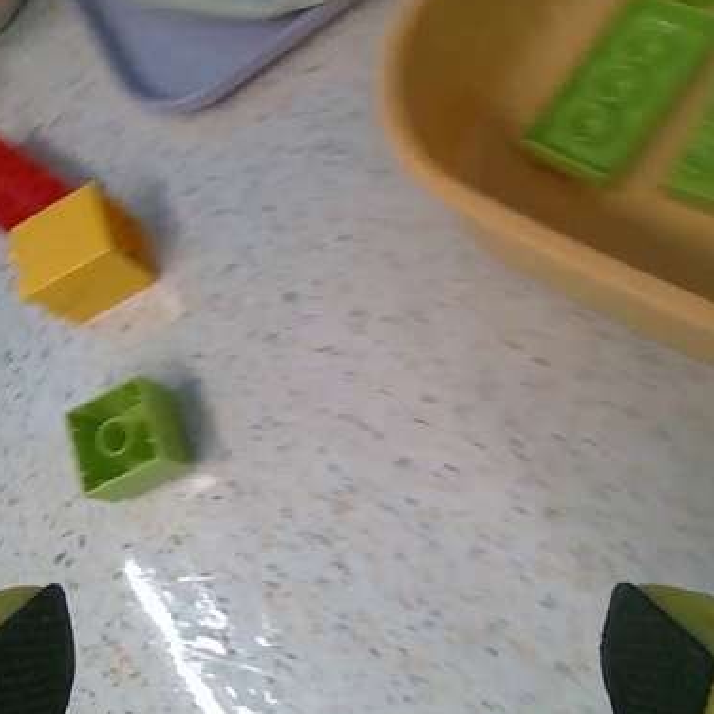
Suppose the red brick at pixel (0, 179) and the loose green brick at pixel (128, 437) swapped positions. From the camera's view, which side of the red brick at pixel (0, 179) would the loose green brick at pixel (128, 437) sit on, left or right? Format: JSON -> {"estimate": "left"}
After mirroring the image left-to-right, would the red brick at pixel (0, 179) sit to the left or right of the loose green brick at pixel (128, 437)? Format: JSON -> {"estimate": "right"}
